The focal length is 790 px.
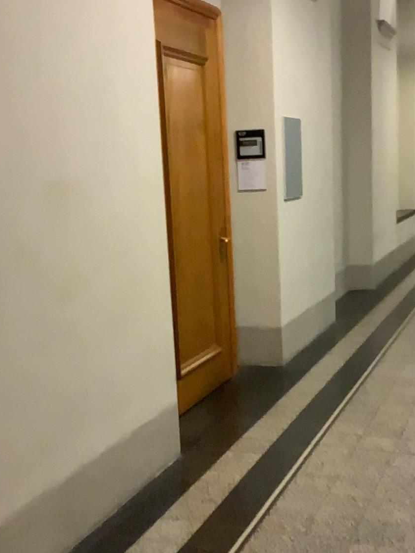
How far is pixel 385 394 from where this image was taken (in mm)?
4893

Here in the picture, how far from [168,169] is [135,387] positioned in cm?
154

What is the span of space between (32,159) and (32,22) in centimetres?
50

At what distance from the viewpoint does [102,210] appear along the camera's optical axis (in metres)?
3.44

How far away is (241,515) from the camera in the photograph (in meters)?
3.41

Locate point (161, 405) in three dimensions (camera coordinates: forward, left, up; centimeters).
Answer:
(397, 23, -65)

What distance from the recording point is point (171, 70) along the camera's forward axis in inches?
185

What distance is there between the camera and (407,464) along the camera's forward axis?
151 inches

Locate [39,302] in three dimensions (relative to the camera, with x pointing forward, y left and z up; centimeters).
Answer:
(301, 63, -10)

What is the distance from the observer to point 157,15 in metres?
4.68

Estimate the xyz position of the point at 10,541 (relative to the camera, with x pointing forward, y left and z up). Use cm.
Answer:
(284, 70, -95)

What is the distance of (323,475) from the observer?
149 inches

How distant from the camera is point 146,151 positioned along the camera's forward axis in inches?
145

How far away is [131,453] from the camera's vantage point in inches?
146
